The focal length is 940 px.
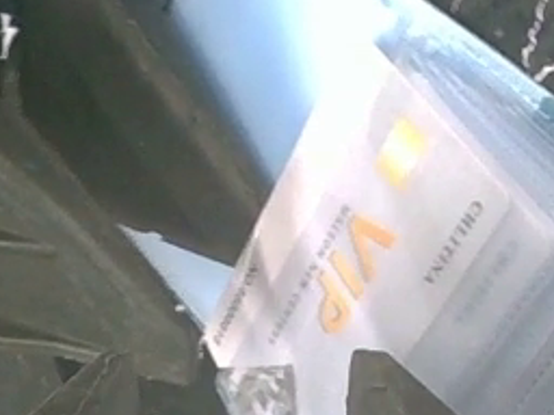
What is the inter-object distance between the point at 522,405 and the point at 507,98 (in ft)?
0.180

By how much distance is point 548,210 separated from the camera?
14.7 centimetres

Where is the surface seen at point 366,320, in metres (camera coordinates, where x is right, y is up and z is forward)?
(0.017, -0.022, 0.178)

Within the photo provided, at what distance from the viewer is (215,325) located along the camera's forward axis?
0.718ft

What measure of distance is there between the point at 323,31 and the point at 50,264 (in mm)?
72

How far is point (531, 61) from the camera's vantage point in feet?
0.564

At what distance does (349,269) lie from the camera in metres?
0.182

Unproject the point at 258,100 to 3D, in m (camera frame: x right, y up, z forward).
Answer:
(-0.004, 0.024, 0.210)

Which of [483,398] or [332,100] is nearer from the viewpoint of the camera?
[483,398]

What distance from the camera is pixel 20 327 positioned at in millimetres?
188

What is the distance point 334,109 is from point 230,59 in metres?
0.037

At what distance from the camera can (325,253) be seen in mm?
189

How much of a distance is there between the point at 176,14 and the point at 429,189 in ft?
0.289

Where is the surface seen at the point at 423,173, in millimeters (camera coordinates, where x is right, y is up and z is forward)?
(26, 6, 168)

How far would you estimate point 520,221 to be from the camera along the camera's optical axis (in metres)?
0.152

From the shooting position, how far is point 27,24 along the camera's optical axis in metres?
0.221

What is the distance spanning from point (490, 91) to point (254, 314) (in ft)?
0.236

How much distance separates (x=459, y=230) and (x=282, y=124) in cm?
5.8

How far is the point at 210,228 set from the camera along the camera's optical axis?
22.0 cm
